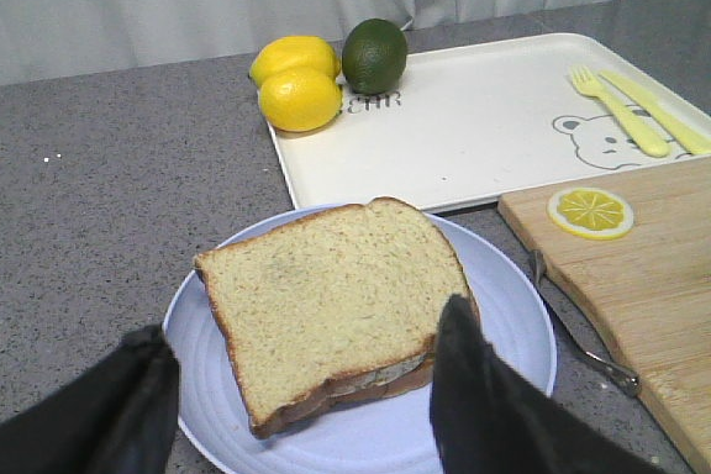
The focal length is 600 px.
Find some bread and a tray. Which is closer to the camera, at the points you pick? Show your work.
Bread: at (328, 303), depth ≈ 33.4 cm
Tray: at (482, 121), depth ≈ 57.4 cm
Compare the depths: 33.4 < 57.4
Closer: bread
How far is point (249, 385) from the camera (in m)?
0.31
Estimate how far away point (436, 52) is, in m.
0.67
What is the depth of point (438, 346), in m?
0.12
